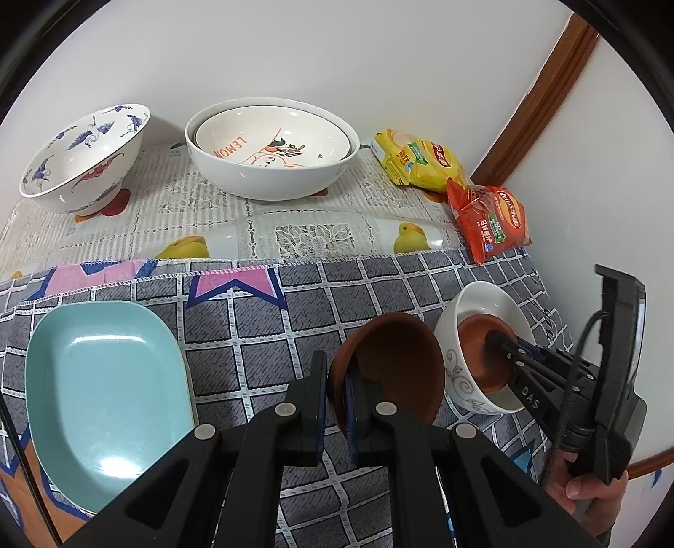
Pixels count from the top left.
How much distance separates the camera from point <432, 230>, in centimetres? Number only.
31.3

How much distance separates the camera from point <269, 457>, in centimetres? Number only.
5.7

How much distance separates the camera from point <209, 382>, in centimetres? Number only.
16.0

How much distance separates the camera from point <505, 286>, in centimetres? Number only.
31.9

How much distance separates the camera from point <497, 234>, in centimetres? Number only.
29.7

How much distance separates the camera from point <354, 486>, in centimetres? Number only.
13.9

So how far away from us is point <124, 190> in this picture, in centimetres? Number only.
21.8

